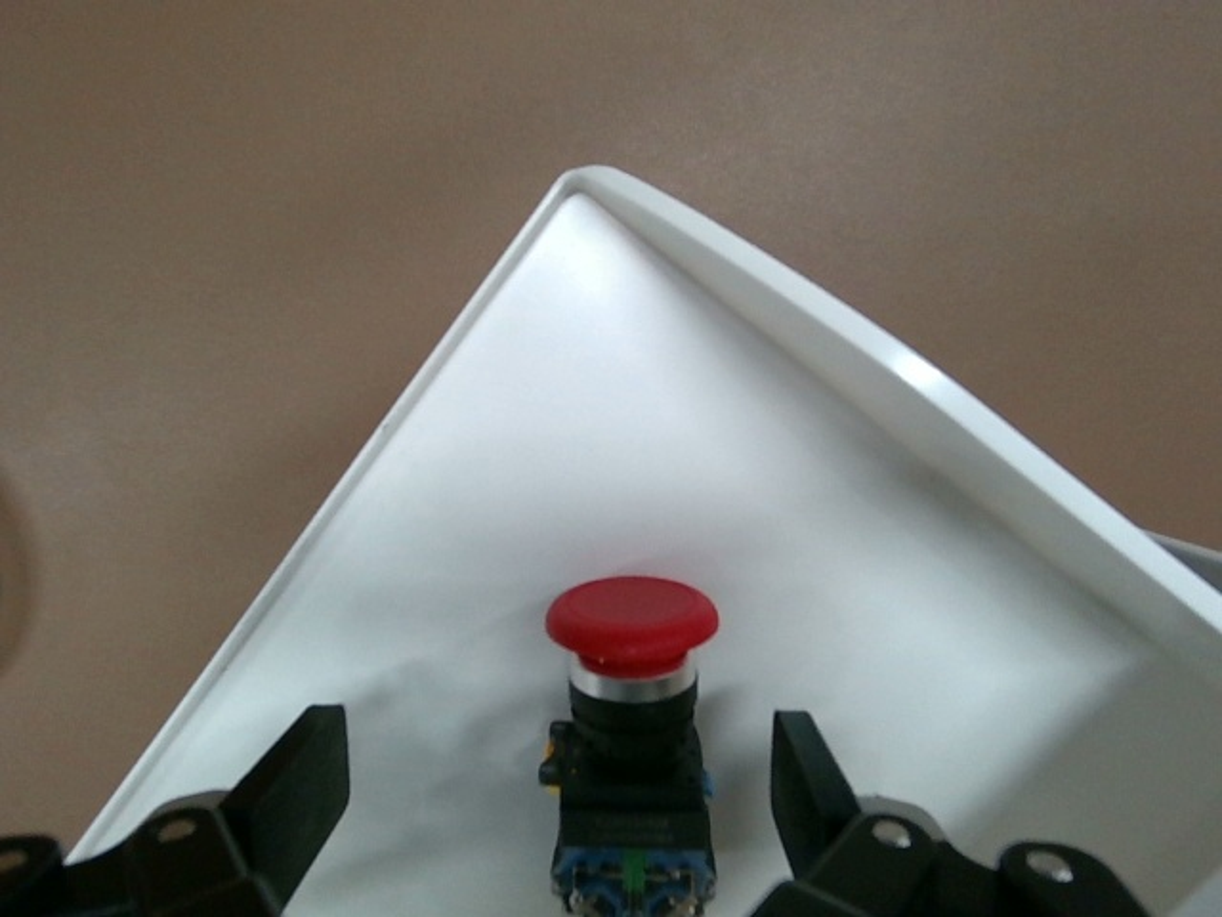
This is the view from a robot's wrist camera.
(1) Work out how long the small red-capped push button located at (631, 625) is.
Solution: roughly 3.8 cm
